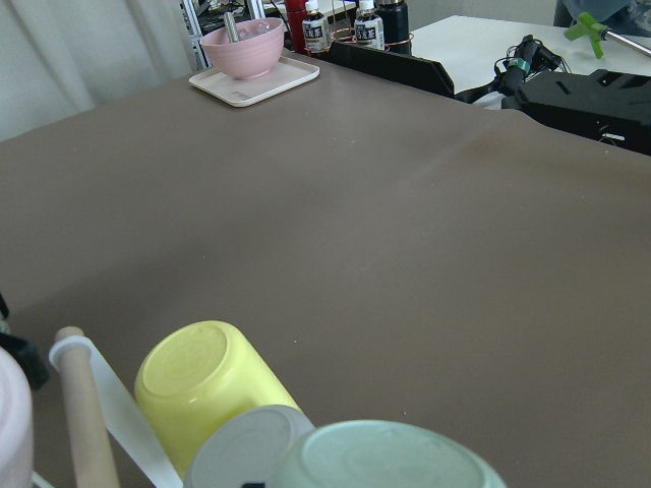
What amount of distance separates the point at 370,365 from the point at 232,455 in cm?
22.8

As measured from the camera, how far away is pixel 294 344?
17.15 inches

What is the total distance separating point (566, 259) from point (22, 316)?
1.955ft

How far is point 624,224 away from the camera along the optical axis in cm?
48.0

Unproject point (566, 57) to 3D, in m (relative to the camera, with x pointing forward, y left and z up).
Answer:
(1.112, -0.567, 0.439)

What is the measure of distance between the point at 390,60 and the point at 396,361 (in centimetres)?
69.0

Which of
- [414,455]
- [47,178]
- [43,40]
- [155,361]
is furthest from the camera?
[43,40]

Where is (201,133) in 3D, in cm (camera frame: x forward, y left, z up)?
(89.4, 23.7, 20.7)

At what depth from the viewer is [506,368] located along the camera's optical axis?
375 millimetres

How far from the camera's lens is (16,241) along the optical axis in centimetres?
68.9

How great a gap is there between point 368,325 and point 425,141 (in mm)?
365

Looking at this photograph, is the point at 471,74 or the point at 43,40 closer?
the point at 471,74

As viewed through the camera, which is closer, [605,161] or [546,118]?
[605,161]

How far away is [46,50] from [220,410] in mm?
1715

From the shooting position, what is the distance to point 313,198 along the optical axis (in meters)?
0.633

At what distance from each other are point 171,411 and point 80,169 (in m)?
0.788

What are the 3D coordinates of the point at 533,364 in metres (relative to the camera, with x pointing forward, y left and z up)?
(0.373, -0.164, -0.097)

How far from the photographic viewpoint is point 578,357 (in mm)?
371

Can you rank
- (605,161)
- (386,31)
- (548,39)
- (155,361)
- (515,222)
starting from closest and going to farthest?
(155,361), (515,222), (605,161), (386,31), (548,39)

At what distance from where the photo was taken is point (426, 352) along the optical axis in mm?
402

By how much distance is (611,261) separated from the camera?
1.453ft

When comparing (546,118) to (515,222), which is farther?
(546,118)

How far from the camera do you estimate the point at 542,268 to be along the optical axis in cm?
45.3
